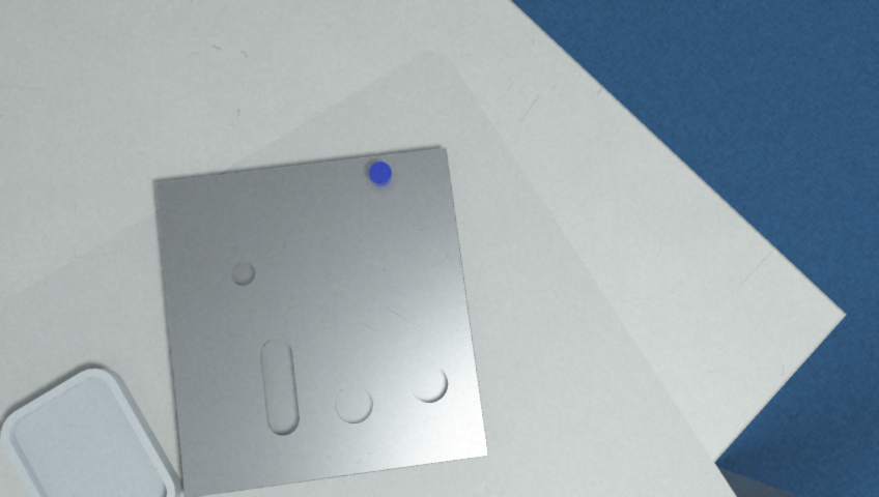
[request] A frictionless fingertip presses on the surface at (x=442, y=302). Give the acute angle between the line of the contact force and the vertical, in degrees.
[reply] 0
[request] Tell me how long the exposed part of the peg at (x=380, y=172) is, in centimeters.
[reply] 1
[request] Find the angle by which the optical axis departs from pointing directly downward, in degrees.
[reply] 8
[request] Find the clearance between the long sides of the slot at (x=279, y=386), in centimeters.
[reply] 2
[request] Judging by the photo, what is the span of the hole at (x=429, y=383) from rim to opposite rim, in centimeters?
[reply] 2
